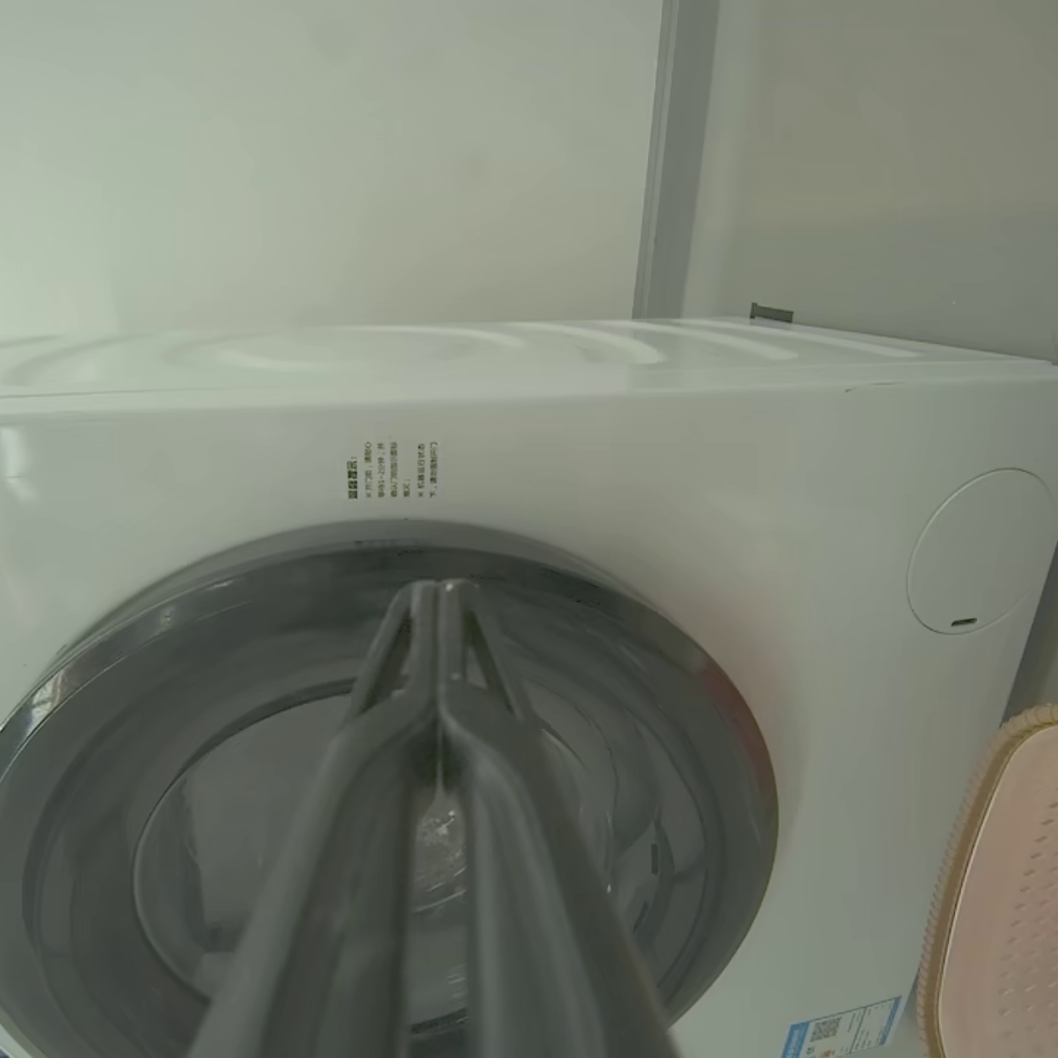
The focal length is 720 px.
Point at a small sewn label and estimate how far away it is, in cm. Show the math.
Position in the image: (393, 468)
Edges: (343, 470), (441, 470)
Apparent size = 441 − 343 = 98 px
True size ≈ 5.1 cm
Depth = focal length × true size ÷ apparent size = 720 × 5.1 ÷ 98 = 37.5 cm
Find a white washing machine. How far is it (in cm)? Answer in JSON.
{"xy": [28, 560], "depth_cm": 36.1}
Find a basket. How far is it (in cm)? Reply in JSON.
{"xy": [1020, 994], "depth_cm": 42.4}
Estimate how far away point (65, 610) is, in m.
0.37
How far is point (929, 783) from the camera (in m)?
0.51
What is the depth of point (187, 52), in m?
0.75
